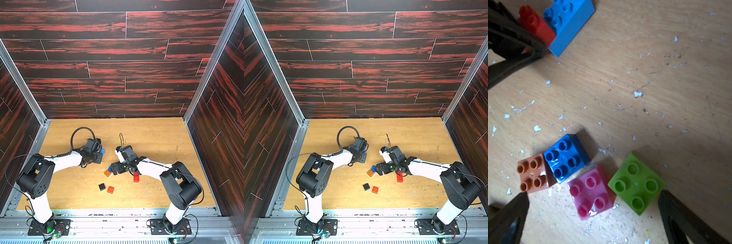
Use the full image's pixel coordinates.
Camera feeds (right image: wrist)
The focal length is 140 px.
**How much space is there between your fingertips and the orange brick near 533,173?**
I estimate 6.8 cm.

